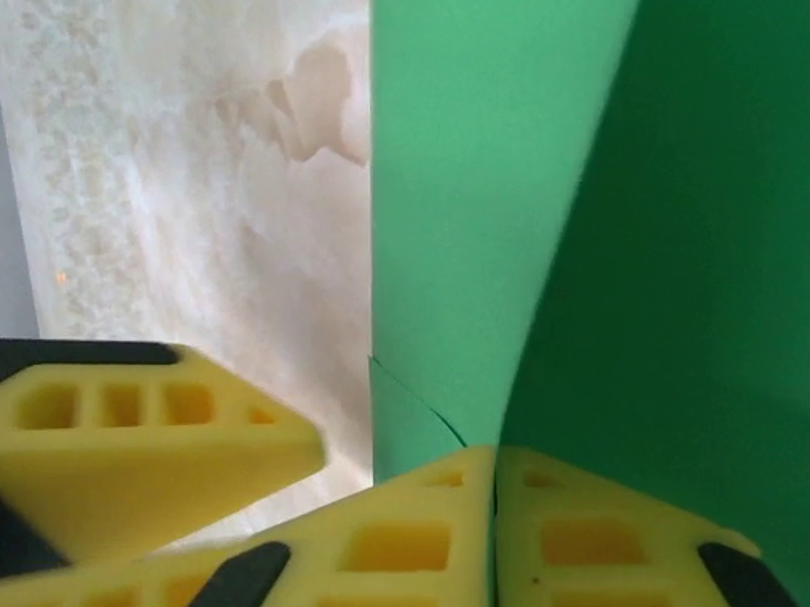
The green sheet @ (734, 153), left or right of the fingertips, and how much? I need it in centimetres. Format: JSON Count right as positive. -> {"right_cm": 2.8}
